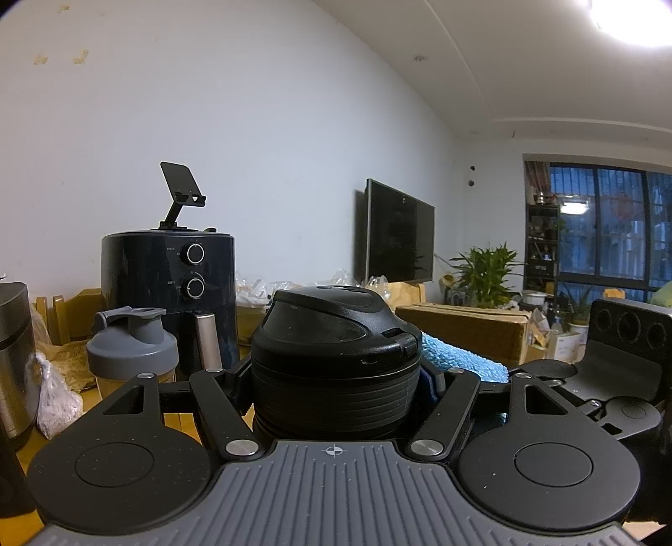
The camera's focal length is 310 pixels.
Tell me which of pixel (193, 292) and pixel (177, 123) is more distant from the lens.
Pixel (177, 123) is more distant.
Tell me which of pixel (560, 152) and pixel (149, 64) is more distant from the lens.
Pixel (560, 152) is more distant.
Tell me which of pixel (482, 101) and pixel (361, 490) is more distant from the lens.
Pixel (482, 101) is more distant.
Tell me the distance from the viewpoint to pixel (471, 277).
193.7 cm, roughly.
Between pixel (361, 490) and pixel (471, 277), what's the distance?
Close to 209.5 cm.
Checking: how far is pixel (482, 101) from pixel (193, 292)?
They're about 262.5 cm apart.
